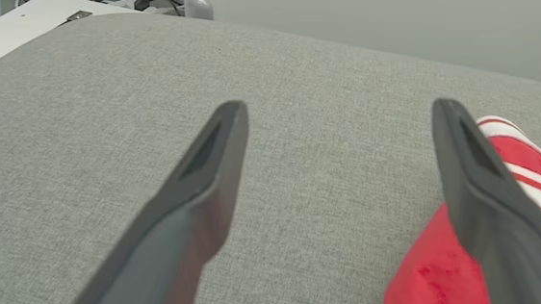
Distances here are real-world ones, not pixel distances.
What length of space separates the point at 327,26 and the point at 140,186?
483 mm

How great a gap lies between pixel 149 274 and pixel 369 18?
2.126 feet

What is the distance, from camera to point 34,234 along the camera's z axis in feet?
0.894

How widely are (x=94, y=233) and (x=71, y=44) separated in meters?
0.231

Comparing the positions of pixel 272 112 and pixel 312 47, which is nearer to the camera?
pixel 272 112

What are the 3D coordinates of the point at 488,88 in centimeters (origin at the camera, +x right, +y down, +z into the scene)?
(18.9, -5.4, 38.8)

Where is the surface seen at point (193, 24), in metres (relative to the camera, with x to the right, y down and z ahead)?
(-0.077, -0.130, 0.474)

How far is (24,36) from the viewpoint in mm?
790

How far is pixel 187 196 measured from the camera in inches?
3.17

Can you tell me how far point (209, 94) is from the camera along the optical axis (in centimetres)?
36.3

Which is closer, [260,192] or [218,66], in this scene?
[260,192]

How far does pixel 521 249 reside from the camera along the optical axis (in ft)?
0.220

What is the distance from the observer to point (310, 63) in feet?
1.329

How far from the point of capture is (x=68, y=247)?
0.871ft

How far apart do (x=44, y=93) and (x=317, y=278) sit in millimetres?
253

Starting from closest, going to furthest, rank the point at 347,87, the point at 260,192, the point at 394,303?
the point at 394,303 → the point at 260,192 → the point at 347,87

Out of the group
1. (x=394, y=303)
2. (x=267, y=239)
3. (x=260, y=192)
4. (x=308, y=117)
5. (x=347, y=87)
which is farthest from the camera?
(x=347, y=87)

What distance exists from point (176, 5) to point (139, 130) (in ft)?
3.198

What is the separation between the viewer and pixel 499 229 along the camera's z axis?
0.071 metres

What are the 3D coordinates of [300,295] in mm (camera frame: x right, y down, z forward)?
(16, 70, 243)

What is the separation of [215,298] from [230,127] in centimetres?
16.8

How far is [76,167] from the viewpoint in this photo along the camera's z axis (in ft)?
1.010

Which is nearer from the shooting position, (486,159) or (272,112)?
(486,159)
